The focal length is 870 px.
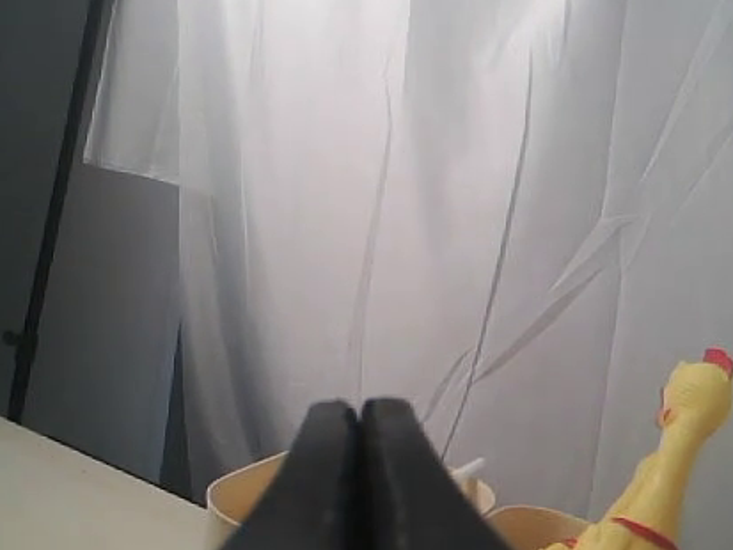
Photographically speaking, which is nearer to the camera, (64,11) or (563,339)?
(563,339)

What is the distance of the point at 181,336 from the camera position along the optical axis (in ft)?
4.459

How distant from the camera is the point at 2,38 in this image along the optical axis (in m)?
1.725

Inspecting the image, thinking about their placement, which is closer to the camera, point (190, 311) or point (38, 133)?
point (190, 311)

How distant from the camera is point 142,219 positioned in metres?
1.427

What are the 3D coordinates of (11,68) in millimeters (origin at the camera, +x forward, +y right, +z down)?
(1720, -704, -410)

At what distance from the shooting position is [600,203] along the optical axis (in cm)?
88.3

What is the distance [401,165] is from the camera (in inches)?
39.71

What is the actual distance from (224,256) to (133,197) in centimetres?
30.8

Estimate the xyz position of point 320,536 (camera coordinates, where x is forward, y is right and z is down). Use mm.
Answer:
(83, -4, 24)

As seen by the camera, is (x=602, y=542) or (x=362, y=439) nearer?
(x=362, y=439)

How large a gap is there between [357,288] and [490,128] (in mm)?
251

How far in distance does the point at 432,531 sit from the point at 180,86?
1229 mm

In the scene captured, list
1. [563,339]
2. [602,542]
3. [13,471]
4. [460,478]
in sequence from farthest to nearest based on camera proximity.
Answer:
[13,471] → [563,339] → [460,478] → [602,542]

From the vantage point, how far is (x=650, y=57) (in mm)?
847

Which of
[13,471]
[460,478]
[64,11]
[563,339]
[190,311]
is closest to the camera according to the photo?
[460,478]

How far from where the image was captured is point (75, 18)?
5.284 ft

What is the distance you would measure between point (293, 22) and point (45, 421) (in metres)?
0.932

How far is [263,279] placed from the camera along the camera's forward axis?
1.142 metres

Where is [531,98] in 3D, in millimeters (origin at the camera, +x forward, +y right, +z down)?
(918, 174, -187)

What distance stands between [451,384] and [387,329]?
0.102m

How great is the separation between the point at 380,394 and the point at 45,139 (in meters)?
0.994

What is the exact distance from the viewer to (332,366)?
107.8 centimetres
